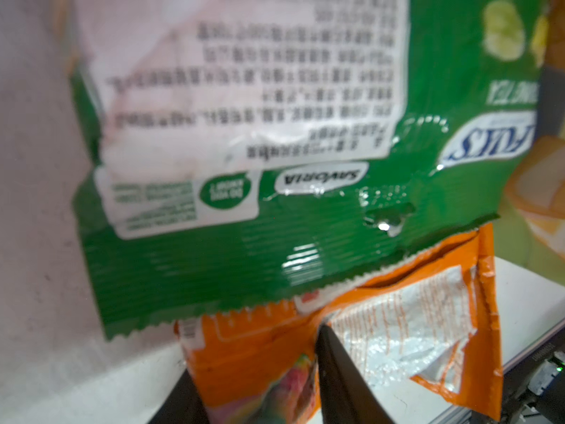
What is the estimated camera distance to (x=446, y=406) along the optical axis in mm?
233

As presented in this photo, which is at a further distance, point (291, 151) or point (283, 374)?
point (283, 374)

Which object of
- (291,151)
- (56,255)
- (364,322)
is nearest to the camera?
(291,151)

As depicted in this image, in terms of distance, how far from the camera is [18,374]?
0.073 m

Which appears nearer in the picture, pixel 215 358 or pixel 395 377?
pixel 215 358

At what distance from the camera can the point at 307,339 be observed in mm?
74

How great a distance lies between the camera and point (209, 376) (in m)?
0.061

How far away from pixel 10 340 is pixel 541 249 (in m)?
0.188

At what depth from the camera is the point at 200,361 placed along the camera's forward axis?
5.9 cm

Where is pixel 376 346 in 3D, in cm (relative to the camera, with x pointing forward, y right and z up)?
(9.7, 3.7, -4.9)

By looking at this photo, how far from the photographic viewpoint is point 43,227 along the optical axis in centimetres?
6.4

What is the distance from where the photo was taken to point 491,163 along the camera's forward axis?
0.244 feet

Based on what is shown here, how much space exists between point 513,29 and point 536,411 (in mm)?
400

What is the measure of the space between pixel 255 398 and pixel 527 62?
107 mm

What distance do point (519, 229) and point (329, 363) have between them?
3.64 inches

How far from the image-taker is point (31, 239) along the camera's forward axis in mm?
64

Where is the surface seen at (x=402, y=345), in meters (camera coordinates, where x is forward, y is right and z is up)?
(0.101, 0.048, -0.051)

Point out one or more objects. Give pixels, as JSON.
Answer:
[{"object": "orange packet", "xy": [255, 352]}, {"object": "green packet", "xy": [255, 239]}]
